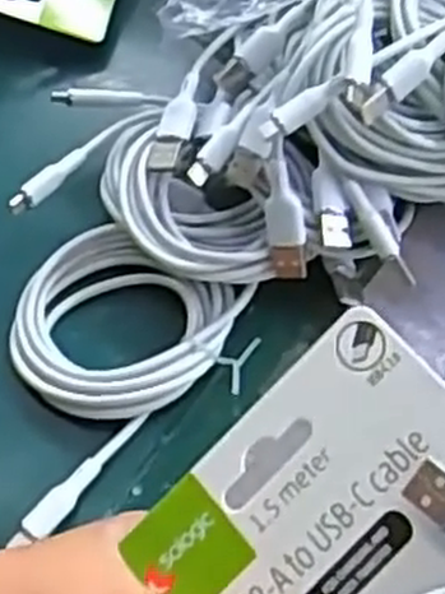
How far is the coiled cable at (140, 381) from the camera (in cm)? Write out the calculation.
Edges: (258, 283), (9, 544)
Actual span ~ 13.8 cm
Span in pixels = sqrt((258 - 9)**2 + (544 - 283)**2) = 361 px
Focal length ~ 980 px
Distance = focal length * actual span / span in pixels = 980 * 13.8 / 361 = 37.5 cm
